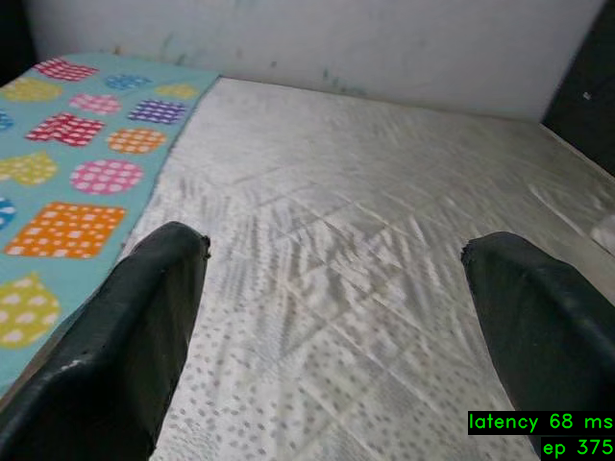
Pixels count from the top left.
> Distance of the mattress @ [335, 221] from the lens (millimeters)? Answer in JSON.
{"estimate_mm": 758}
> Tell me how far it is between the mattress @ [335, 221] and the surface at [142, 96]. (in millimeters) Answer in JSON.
{"estimate_mm": 705}
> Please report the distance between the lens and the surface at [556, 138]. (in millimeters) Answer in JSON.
{"estimate_mm": 1369}
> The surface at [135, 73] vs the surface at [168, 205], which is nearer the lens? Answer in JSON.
{"estimate": "surface at [168, 205]"}
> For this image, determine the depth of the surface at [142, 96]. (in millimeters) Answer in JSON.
{"estimate_mm": 1086}
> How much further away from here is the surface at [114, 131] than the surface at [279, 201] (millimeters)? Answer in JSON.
{"estimate_mm": 121}
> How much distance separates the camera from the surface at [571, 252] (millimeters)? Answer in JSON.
{"estimate_mm": 812}
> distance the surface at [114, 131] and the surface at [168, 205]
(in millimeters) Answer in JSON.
{"estimate_mm": 324}
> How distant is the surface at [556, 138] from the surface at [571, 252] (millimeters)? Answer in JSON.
{"estimate_mm": 737}
